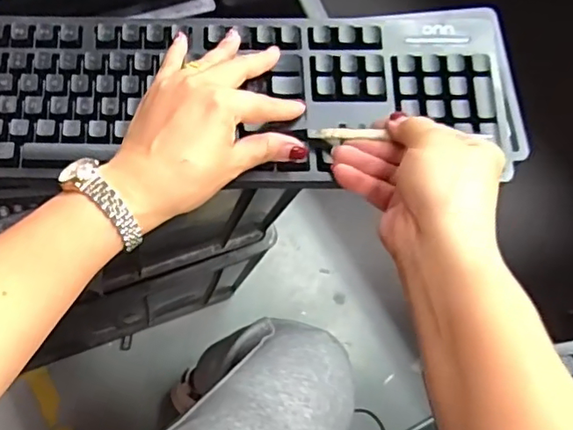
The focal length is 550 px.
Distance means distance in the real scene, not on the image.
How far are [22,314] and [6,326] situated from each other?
0.037 feet

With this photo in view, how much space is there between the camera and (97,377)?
102.0 centimetres

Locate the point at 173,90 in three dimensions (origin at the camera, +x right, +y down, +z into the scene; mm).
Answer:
(-74, -80, 360)

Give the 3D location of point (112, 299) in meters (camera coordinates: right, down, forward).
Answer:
(-0.253, 0.122, 0.767)

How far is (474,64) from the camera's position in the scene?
0.477m

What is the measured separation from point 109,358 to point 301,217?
0.495 metres

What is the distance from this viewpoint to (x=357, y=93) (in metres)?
0.452

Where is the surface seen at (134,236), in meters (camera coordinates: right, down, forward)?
(-0.096, 0.013, 0.338)

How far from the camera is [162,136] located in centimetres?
34.6

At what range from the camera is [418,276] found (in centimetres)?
34.5

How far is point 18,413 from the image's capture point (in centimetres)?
96.9

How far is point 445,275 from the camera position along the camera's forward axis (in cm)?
33.0

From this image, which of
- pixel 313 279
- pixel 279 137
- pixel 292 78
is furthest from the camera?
pixel 313 279

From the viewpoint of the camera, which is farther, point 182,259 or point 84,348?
point 84,348

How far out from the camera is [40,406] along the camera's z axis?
0.984 meters

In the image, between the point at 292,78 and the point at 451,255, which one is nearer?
the point at 451,255

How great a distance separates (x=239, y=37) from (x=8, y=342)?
0.917 feet

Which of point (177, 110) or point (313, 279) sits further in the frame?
point (313, 279)

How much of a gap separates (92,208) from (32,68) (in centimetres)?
15.5

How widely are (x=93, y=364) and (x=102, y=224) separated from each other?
31.85 inches

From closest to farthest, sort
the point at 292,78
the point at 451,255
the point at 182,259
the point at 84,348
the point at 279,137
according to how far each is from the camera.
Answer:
the point at 451,255, the point at 279,137, the point at 292,78, the point at 182,259, the point at 84,348

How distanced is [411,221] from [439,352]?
3.02 inches

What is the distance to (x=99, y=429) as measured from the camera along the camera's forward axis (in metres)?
0.986
